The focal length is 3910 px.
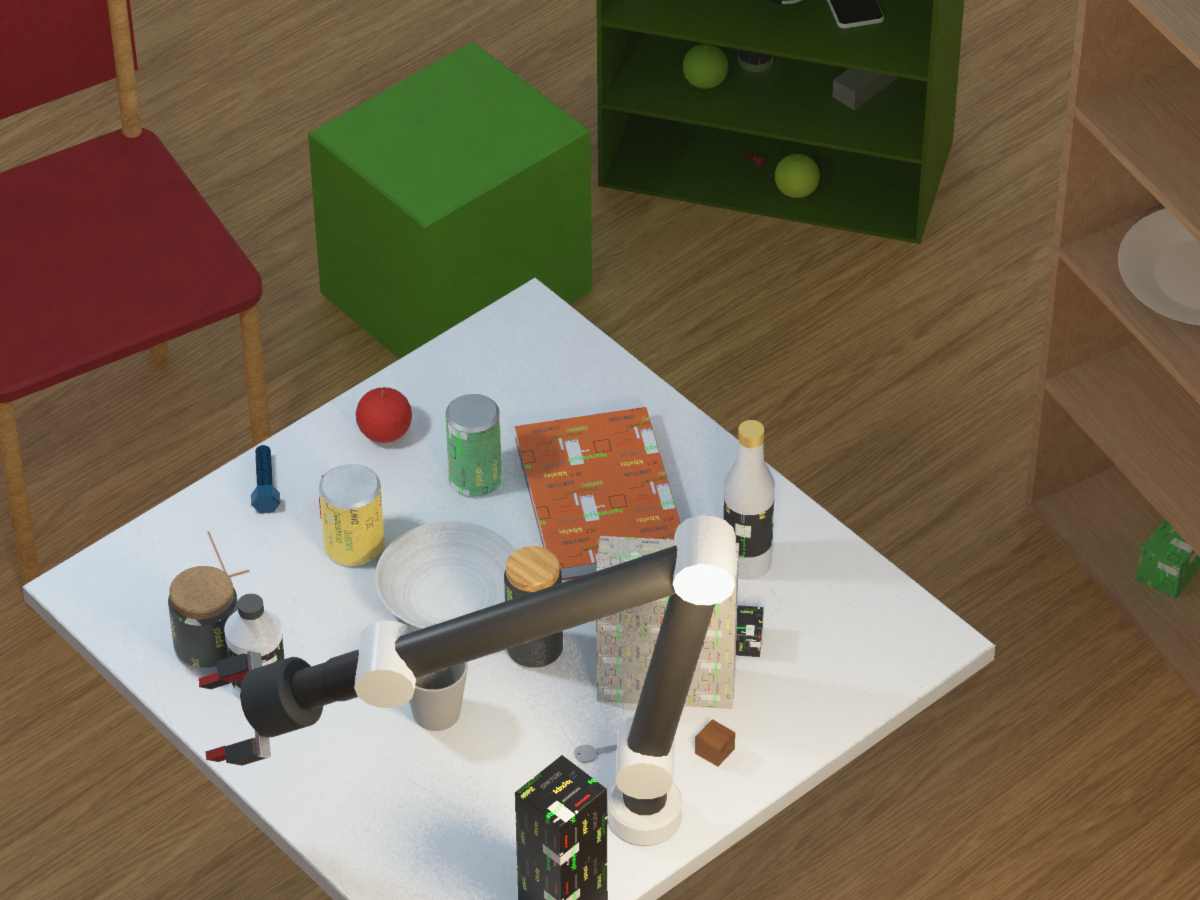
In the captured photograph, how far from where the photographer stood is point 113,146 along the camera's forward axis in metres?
5.72

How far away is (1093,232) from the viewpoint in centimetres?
546.4

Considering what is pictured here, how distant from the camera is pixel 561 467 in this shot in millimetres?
4823

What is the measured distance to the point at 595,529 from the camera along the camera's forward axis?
15.587ft

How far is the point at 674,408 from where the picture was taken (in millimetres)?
4923

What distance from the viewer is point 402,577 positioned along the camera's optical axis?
471.1cm

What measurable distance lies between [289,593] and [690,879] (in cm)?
92.1

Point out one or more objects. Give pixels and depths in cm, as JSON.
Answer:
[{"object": "bottle", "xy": [751, 502], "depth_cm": 462.3}, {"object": "cube", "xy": [715, 743], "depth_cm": 450.3}]

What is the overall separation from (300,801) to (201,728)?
16.3 cm

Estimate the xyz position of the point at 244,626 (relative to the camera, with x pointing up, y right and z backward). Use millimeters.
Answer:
(-204, -411, -4515)

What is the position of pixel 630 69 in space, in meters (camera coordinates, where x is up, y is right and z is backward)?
(0.610, 0.049, -6.265)

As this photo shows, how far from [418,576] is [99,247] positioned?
1.08 meters

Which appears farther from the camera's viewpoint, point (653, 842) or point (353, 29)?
point (353, 29)

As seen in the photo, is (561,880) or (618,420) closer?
(561,880)

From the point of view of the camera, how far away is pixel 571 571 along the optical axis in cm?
471.8

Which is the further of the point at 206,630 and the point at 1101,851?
the point at 1101,851

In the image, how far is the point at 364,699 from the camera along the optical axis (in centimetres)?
422.8

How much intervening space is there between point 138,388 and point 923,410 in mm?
1208
